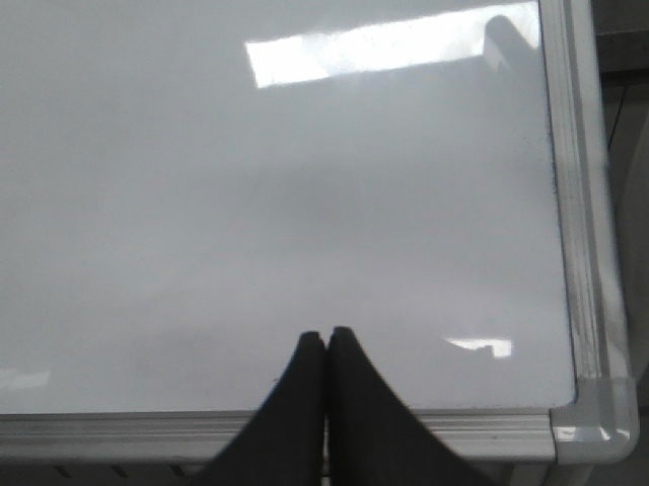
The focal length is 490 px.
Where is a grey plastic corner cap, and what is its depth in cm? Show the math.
Pixel: (595, 427)
Opposite edges: (593, 379), (596, 462)
Apparent size = √((596 - 593)² + (462 - 379)²) = 83 px
Actual size ≈ 3.0 cm
Depth = focal length · actual size / apparent size = 490 · 3.0 / 83 = 17.7 cm
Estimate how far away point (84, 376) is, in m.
0.21
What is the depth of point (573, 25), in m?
0.21
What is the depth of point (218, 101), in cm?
22.0
